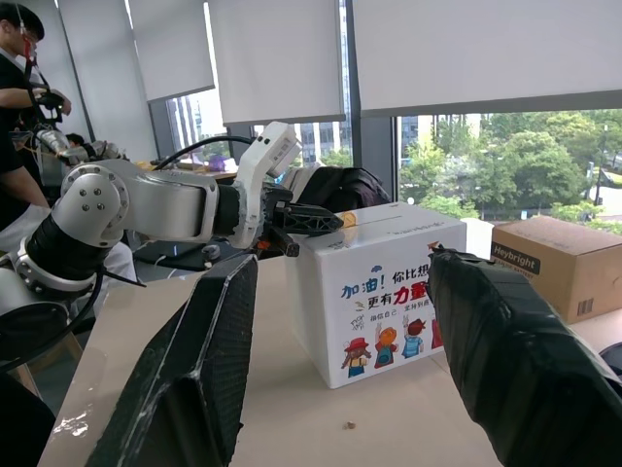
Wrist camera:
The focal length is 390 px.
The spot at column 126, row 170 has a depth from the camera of 12.0 in.
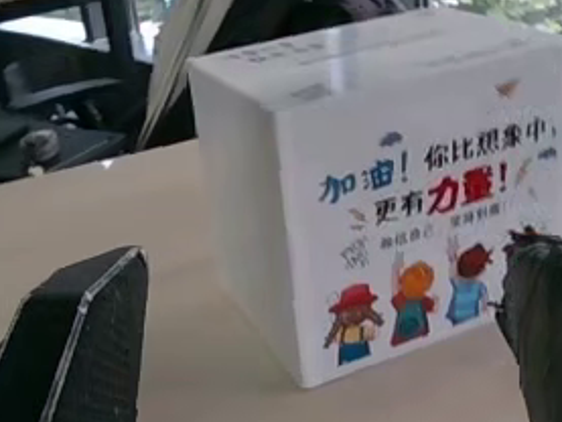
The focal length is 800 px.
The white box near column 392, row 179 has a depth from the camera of 14.8 in.
